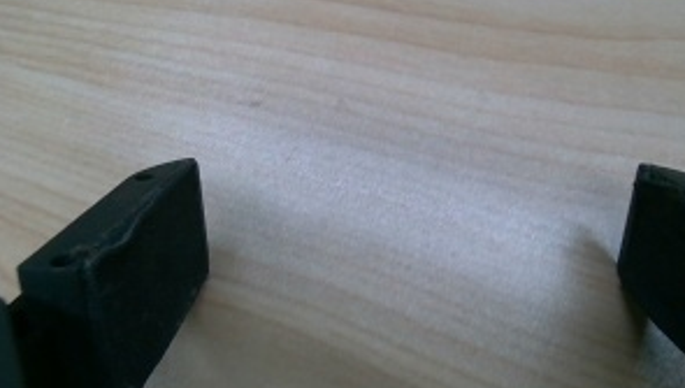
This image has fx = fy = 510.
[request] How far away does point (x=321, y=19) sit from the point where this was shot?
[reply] Its depth is about 12.8 centimetres.
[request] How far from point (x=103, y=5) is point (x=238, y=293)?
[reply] Somewhere around 8.7 centimetres.
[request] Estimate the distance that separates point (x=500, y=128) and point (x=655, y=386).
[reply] roughly 5.9 centimetres
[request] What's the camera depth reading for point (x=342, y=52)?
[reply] Looks like 12.4 centimetres.
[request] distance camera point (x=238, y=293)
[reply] It's about 10.0 centimetres away.
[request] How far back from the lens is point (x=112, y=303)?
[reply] Maybe 6.5 centimetres.
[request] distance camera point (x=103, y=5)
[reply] 13.3 centimetres from the camera.
